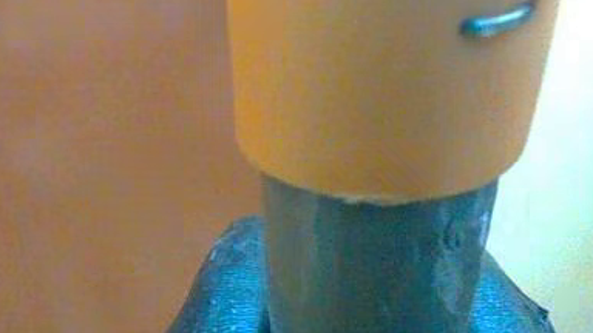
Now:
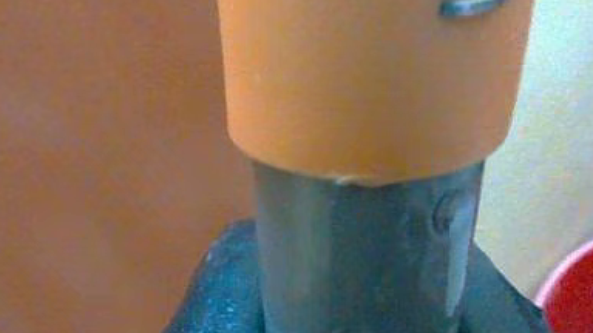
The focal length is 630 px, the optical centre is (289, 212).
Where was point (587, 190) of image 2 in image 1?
out of view
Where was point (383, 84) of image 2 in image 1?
moved
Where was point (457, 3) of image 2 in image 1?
on the gripper
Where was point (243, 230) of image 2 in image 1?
on the gripper
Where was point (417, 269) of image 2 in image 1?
on the gripper
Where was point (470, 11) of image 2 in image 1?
on the gripper
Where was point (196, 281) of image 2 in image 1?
on the gripper
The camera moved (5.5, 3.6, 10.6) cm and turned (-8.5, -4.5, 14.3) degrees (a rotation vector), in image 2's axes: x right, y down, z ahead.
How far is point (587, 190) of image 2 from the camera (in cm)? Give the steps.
In image 1: out of view, so can't triangulate
Depth by eye ≈ 69.4 cm
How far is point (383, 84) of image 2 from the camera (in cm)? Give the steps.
In image 1: it moved, so can't triangulate
Depth by eye ≈ 5.1 cm
